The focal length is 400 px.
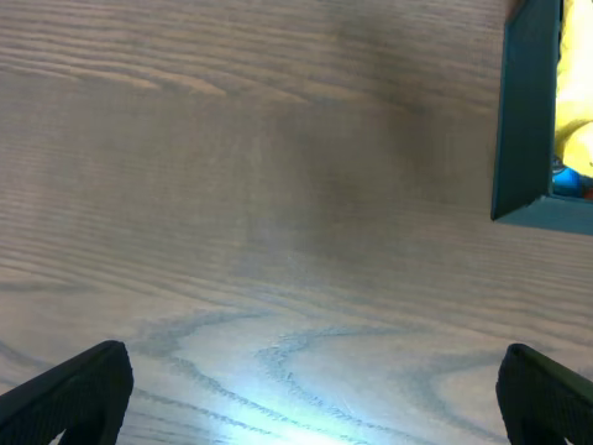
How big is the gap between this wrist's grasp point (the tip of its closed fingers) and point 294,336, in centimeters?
22.3

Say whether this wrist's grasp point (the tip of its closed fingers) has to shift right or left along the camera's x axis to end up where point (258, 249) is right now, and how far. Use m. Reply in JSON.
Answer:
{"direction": "left", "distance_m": 0.033}

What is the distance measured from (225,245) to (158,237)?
5.6 centimetres

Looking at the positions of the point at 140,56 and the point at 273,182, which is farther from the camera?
the point at 140,56

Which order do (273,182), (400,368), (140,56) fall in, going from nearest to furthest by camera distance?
(400,368), (273,182), (140,56)

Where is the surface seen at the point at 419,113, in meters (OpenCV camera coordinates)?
(0.105, -0.093, 0.339)

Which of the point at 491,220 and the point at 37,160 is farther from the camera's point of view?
the point at 37,160

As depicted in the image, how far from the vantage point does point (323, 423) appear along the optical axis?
0.979ft

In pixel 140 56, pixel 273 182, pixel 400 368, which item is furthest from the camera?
pixel 140 56

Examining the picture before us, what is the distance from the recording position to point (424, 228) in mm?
320

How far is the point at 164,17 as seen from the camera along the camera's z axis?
0.37 m

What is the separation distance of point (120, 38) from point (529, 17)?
0.35 meters

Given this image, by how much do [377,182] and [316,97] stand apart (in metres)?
0.09

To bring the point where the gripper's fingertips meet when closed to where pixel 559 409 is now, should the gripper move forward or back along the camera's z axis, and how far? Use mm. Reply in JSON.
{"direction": "back", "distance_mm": 25}

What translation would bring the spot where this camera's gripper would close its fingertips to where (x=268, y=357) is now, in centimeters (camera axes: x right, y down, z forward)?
(-2.4, 7.0, 21.5)

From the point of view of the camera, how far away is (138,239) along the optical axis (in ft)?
1.10

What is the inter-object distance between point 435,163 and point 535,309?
5.44 inches

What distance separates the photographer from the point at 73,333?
1.064 ft

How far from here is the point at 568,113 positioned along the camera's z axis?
0.26m

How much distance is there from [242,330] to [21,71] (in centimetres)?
31.1

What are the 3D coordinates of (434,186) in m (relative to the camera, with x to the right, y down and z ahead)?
(0.113, -0.030, 0.326)

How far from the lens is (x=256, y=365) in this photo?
1.016ft

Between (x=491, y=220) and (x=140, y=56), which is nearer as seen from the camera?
(x=491, y=220)

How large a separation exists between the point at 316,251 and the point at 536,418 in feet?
0.81

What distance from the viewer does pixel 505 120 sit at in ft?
1.06

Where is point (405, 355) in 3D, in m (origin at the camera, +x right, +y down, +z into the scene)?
(0.084, 0.102, 0.303)

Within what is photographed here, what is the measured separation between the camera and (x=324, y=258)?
321mm
